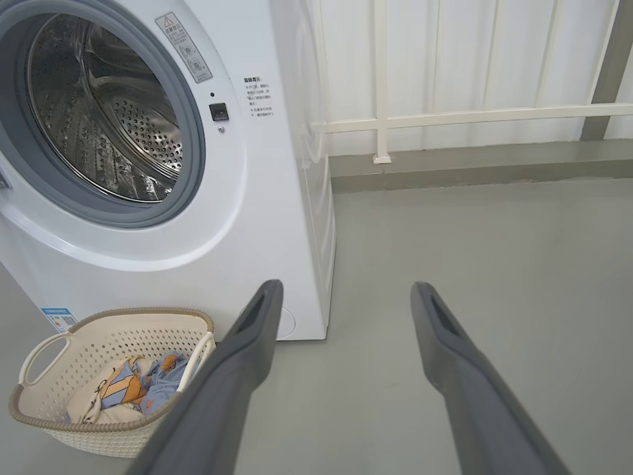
Out of the point at [420, 152] and the white railing near [508, 115], which is closer in? -> white railing near [508, 115]
Does the point at [460, 191] sit beyond the 1500 mm mark from the camera? (Y/N) -> N.
depth check: the point at [558, 285] vs the point at [79, 179], which is farther -> point at [558, 285]
From the white railing near [508, 115], how far is the point at [88, 161], in millimetres? -> 1225
